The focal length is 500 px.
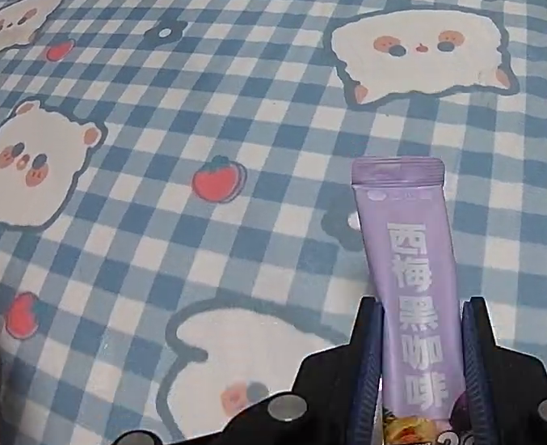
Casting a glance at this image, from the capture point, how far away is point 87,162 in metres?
0.257

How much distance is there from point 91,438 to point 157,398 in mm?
36

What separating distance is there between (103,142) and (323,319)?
0.515ft

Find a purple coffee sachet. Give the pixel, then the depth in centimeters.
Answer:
(410, 313), 12.0 centimeters

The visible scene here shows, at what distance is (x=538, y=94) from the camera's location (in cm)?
22.6

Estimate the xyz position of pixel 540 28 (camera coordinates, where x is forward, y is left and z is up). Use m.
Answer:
(0.251, -0.155, 0.118)

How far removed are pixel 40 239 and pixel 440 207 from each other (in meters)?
0.197

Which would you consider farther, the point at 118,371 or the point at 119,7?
the point at 119,7

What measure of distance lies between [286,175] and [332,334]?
0.255 ft

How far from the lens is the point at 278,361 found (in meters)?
0.183

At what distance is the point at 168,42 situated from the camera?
0.979ft

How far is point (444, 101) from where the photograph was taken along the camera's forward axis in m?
0.233

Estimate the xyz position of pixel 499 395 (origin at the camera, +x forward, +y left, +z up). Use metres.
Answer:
(0.074, -0.036, -0.030)

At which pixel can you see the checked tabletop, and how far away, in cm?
(270, 69), 26.7 cm

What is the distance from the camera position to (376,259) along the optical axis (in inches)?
5.14

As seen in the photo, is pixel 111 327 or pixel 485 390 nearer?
pixel 485 390

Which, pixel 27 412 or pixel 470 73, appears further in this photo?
pixel 470 73

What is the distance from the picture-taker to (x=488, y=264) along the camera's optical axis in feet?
0.607

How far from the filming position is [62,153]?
0.869 feet
